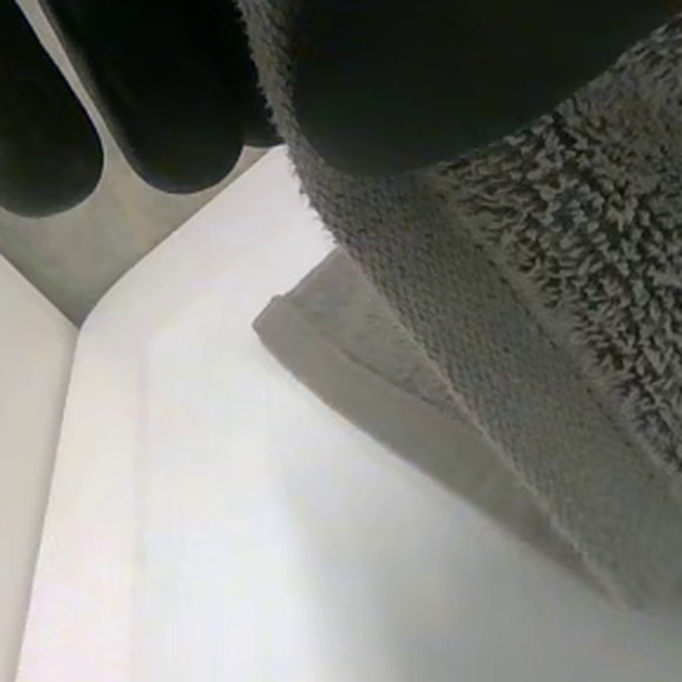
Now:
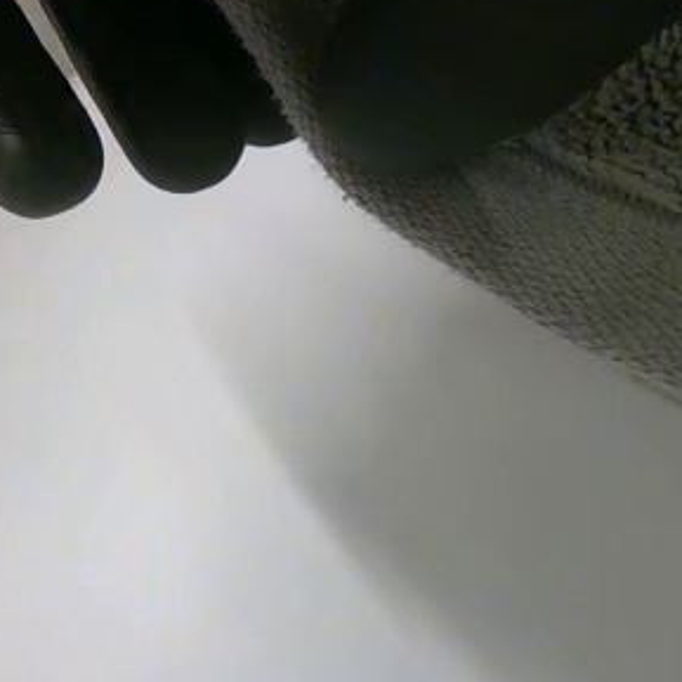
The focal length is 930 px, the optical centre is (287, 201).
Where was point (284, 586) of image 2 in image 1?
[423, 581]
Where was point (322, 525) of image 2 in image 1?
[468, 540]
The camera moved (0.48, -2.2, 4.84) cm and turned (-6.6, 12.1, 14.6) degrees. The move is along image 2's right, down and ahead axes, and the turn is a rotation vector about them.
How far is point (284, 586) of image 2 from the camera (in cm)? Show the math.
In image 1: (423, 581)
Lens distortion: small
Without the rotation = (423, 581) rotated by (6.6, -12.1, -14.6) degrees = (299, 437)
Parallax in y = 437 - 586 = -149 px
Pixels from centre = 437 - 201 = 236 px
Depth = (focal length × move down - pixels from centre × move ahead) / parallax = (930 × (-2.2) - 236 × 4.84) / (-149) = (-2046 - 1142.24) / (-149) = -3188.24 / (-149) = 21.4 cm
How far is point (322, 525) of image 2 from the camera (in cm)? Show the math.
In image 1: (468, 540)
Lens distortion: small
Without the rotation = (468, 540) rotated by (6.6, -12.1, -14.6) degrees = (330, 388)
Parallax in y = 388 - 525 = -137 px
Pixels from centre = 388 - 201 = 187 px
Depth = (focal length × move down - pixels from centre × move ahead) / parallax = (930 × (-2.2) - 187 × 4.84) / (-137) = (-2046 - 905.08) / (-137) = -2951.08 / (-137) = 21.5 cm
